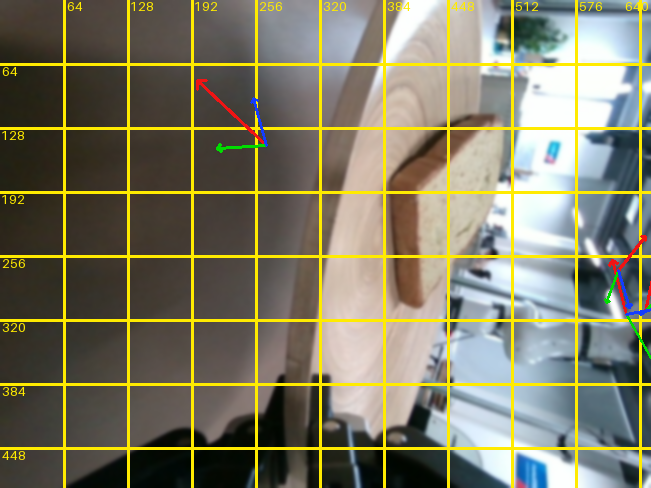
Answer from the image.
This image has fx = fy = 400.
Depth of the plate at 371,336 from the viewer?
Close to 0.237 m.
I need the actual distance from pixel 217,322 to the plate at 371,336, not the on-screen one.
I'd say 0.128 m.
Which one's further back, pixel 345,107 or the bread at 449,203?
I'd go with the bread at 449,203.
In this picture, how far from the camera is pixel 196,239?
Looks like 0.257 m.
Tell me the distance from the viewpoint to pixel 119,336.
Roughly 0.216 m.
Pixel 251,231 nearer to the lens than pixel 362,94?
nope
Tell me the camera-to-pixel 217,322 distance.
Estimated at 0.300 m.
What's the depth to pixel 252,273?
0.331 m from the camera.
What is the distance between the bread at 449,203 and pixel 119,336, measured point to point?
I get 0.206 m.
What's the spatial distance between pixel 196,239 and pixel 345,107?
The distance is about 0.174 m.
